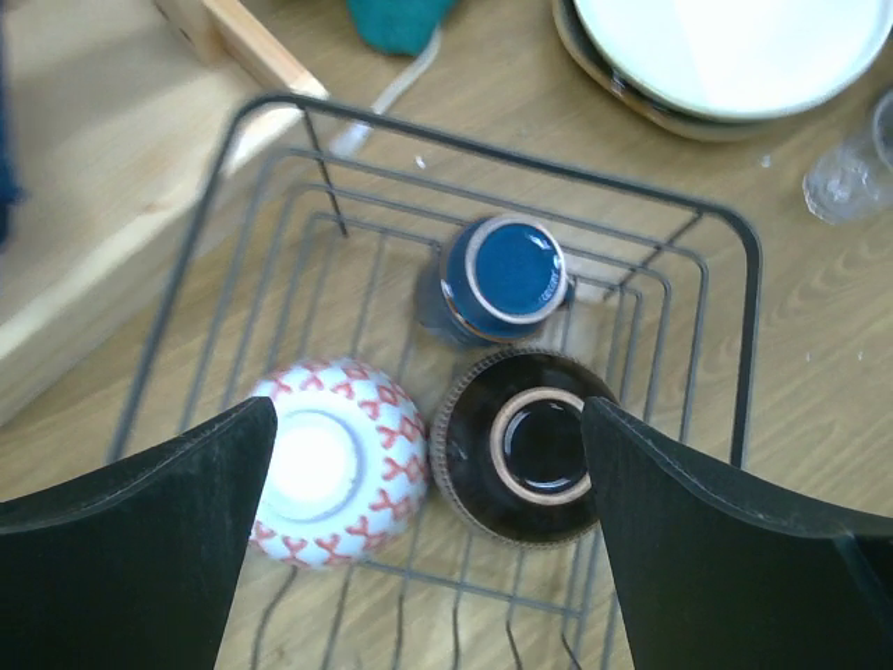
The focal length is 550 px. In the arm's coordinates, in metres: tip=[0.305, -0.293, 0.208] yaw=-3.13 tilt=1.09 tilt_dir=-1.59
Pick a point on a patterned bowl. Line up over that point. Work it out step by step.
Patterned bowl: pixel (345, 485)
Spot straight below the gripper: (423, 435)
Error right in the image ≈ -0.036 m
Error up in the image ≈ -0.025 m
Image right, in the arm's axes = (cos(yaw), sin(yaw)) = (cos(-3.13), sin(-3.13)) = (-1.000, -0.012)
Image up, in the arm's axes = (-sin(yaw), cos(yaw)) = (0.012, -1.000)
Move = error right · image right + error up · image up = -0.036 · (-1.000, -0.012) + (-0.025) · (0.012, -1.000) = (0.036, 0.025) m
Target = tip + move = (0.305, -0.293) + (0.036, 0.025) = (0.341, -0.268) m
Distance to move = √(0.036² + 0.025²) = 0.044 m
Already lined up (within 0.02 m)? 0.044 ≥ 0.02, so no
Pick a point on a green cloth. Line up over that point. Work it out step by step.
Green cloth: pixel (395, 27)
Spot straight below the gripper: (423, 435)
Error right in the image ≈ -0.021 m
Error up in the image ≈ 0.269 m
Image right, in the arm's axes = (cos(yaw), sin(yaw)) = (cos(-3.13), sin(-3.13)) = (-1.000, -0.012)
Image up, in the arm's axes = (-sin(yaw), cos(yaw)) = (0.012, -1.000)
Move = error right · image right + error up · image up = -0.021 · (-1.000, -0.012) + 0.269 · (0.012, -1.000) = (0.024, -0.269) m
Target = tip + move = (0.305, -0.293) + (0.024, -0.269) = (0.329, -0.562) m
Distance to move = √(0.024² + (-0.269)²) = 0.270 m
Already lined up (within 0.02 m)? 0.270 ≥ 0.02, so no
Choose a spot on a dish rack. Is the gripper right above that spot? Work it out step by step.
Dish rack: pixel (314, 275)
Spot straight below the gripper: (423, 435)
Error right in the image ≈ -0.071 m
Error up in the image ≈ 0.103 m
Image right, in the arm's axes = (cos(yaw), sin(yaw)) = (cos(-3.13), sin(-3.13)) = (-1.000, -0.012)
Image up, in the arm's axes = (-sin(yaw), cos(yaw)) = (0.012, -1.000)
Move = error right · image right + error up · image up = -0.071 · (-1.000, -0.012) + 0.103 · (0.012, -1.000) = (0.072, -0.102) m
Target = tip + move = (0.305, -0.293) + (0.072, -0.102) = (0.377, -0.395) m
Distance to move = √(0.072² + (-0.102)²) = 0.125 m
Lined up (within 0.02 m)? 0.125 ≥ 0.02, so no
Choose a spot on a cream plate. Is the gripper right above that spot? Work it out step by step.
Cream plate: pixel (720, 59)
Spot straight below the gripper: (423, 435)
Error right in the image ≈ 0.183 m
Error up in the image ≈ 0.229 m
Image right, in the arm's axes = (cos(yaw), sin(yaw)) = (cos(-3.13), sin(-3.13)) = (-1.000, -0.012)
Image up, in the arm's axes = (-sin(yaw), cos(yaw)) = (0.012, -1.000)
Move = error right · image right + error up · image up = 0.183 · (-1.000, -0.012) + 0.229 · (0.012, -1.000) = (-0.180, -0.231) m
Target = tip + move = (0.305, -0.293) + (-0.180, -0.231) = (0.125, -0.524) m
Distance to move = √((-0.180)² + (-0.231)²) = 0.293 m
Lined up (within 0.02 m)? 0.293 ≥ 0.02, so no
